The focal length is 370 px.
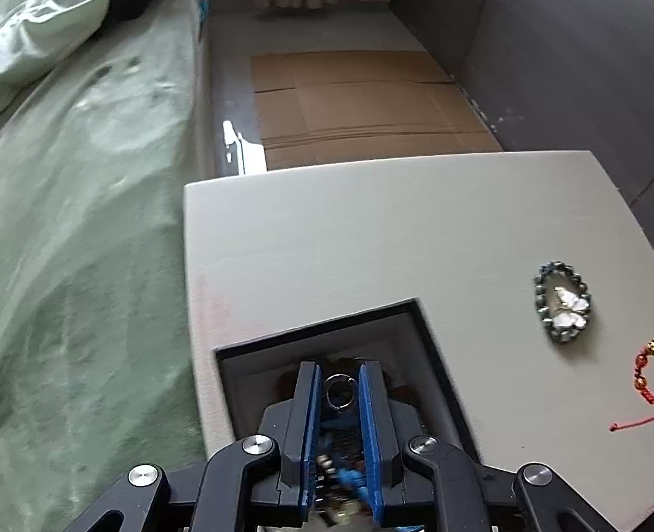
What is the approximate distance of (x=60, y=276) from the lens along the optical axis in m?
0.232

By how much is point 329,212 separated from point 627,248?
30.0 centimetres

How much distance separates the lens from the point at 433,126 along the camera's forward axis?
1016mm

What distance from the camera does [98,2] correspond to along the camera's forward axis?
39.0 centimetres

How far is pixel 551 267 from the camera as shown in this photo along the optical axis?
0.860 feet

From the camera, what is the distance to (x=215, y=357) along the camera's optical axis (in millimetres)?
160

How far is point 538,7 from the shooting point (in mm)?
663

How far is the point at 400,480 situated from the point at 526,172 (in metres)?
0.336

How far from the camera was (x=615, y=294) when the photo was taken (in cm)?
25.9

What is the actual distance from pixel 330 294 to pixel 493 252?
133mm

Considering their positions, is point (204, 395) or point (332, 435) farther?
point (204, 395)

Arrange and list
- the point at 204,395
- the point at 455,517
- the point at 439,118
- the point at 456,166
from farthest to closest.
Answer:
the point at 439,118 > the point at 456,166 > the point at 204,395 > the point at 455,517

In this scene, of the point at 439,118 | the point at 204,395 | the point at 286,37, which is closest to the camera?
the point at 204,395

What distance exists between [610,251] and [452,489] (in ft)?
1.095

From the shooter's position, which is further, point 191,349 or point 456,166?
point 456,166

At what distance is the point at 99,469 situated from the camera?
0.564 ft

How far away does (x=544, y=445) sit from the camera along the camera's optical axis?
0.199 m

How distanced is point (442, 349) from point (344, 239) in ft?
0.338

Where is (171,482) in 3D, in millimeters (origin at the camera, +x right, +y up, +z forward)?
(-35, -48, 68)

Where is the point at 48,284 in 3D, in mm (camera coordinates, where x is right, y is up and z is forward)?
(-214, -12, 228)

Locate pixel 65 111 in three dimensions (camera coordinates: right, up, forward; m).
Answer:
(-0.316, 0.189, 0.340)

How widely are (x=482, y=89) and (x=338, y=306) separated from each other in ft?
3.542

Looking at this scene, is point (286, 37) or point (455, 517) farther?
point (286, 37)
